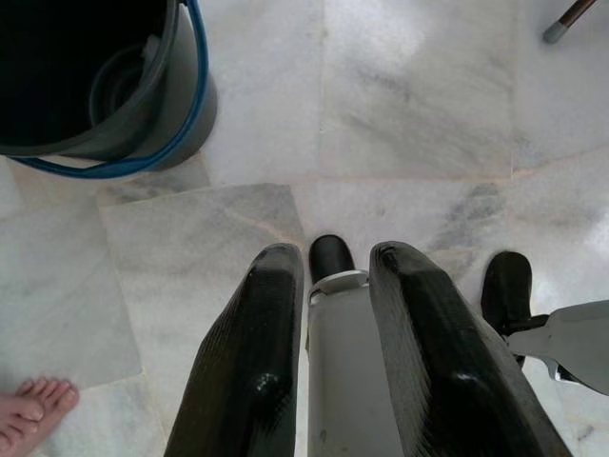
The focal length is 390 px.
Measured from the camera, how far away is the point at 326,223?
2.103 ft

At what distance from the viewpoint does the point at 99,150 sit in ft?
1.340

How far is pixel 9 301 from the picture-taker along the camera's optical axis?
0.658m

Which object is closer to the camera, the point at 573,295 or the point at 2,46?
the point at 2,46

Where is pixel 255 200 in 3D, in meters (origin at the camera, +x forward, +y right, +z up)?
(0.645, -0.090, 0.052)

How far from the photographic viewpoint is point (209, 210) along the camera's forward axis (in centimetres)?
64.8

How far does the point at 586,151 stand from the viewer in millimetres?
640

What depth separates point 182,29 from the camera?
380mm

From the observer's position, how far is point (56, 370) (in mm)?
653

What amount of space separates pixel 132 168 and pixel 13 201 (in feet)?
1.109

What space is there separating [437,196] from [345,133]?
7.19 inches

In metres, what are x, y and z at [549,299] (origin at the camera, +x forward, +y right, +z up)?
(0.637, 0.395, -0.110)

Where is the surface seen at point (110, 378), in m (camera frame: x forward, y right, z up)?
(0.650, -0.334, -0.246)

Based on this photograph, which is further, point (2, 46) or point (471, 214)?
point (471, 214)

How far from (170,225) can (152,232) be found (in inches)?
1.32

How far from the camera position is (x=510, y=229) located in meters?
0.638

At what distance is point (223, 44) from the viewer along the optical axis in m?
0.644

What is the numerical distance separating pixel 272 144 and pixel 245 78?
12.0cm

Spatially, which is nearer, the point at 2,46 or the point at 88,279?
the point at 2,46

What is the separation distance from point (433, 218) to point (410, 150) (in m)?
0.118

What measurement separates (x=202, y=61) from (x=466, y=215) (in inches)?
18.20
